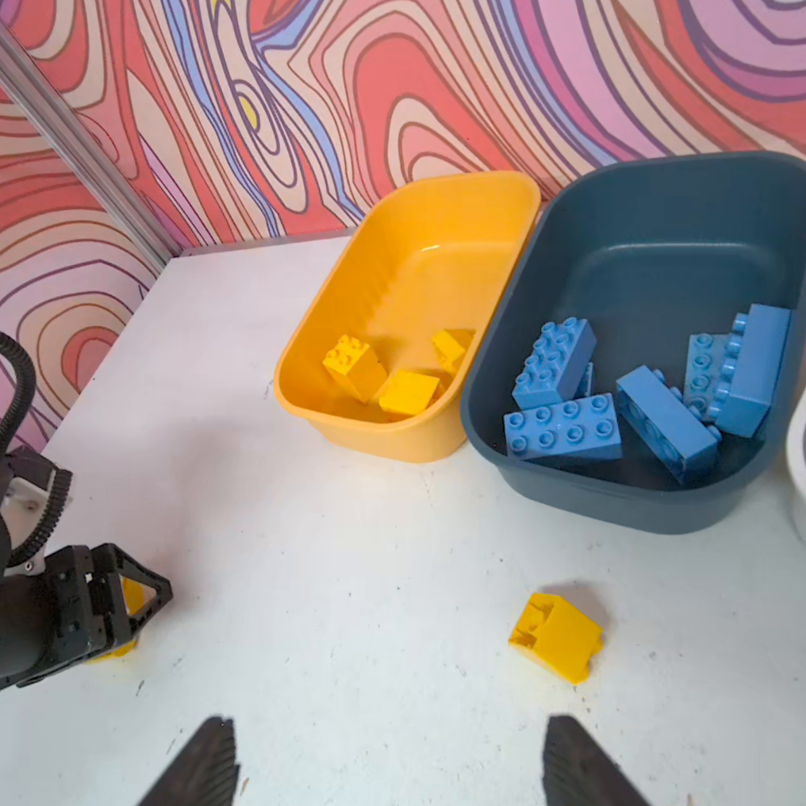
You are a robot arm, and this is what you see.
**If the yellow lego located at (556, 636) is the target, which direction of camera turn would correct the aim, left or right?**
Right.

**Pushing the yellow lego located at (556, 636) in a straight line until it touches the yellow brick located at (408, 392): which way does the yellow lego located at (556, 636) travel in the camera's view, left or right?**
Left.

